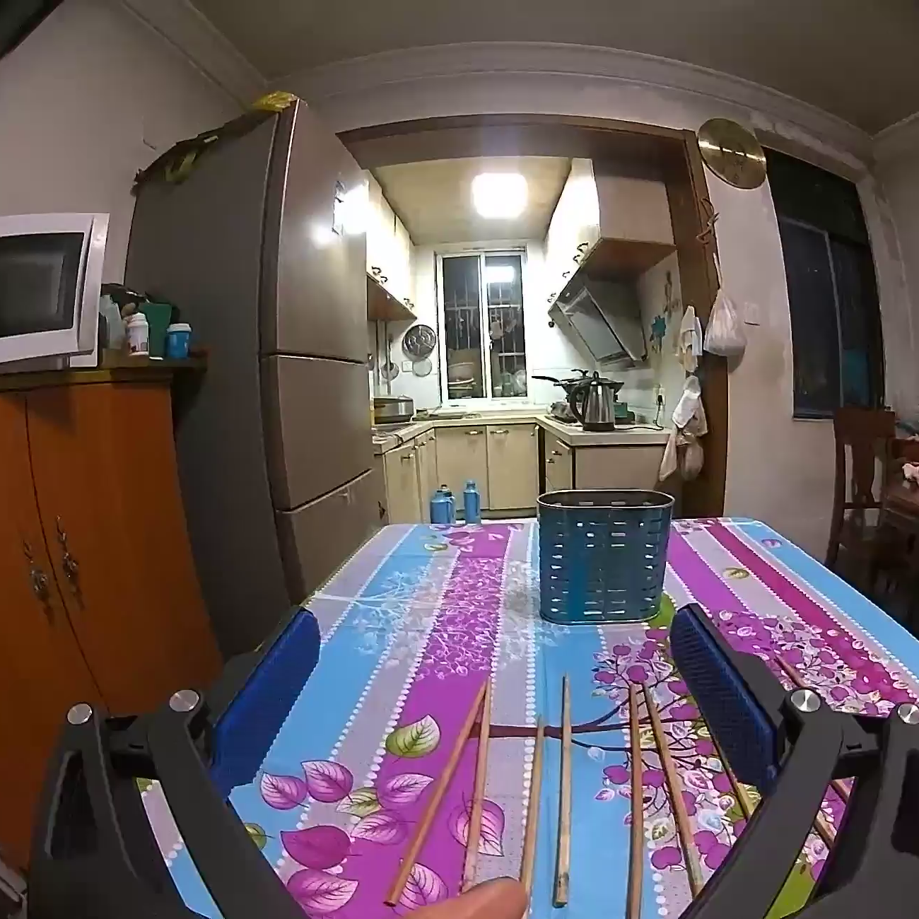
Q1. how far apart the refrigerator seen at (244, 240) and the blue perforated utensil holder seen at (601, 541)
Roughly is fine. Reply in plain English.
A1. The segment joining the refrigerator seen at (244, 240) and the blue perforated utensil holder seen at (601, 541) has a length of 39 in.

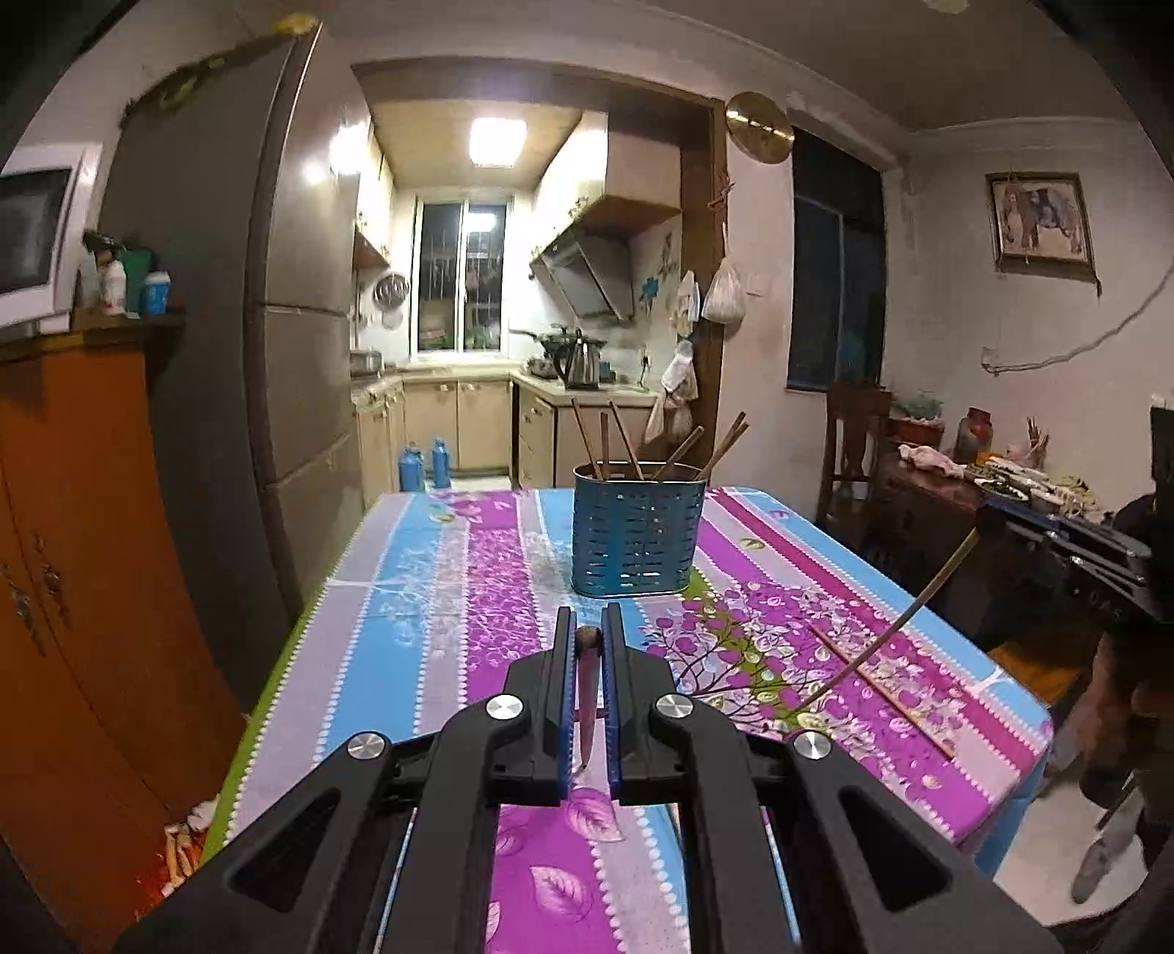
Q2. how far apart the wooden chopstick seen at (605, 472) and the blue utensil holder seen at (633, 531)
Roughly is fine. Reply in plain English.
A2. The segment joining the wooden chopstick seen at (605, 472) and the blue utensil holder seen at (633, 531) has a length of 3 in.

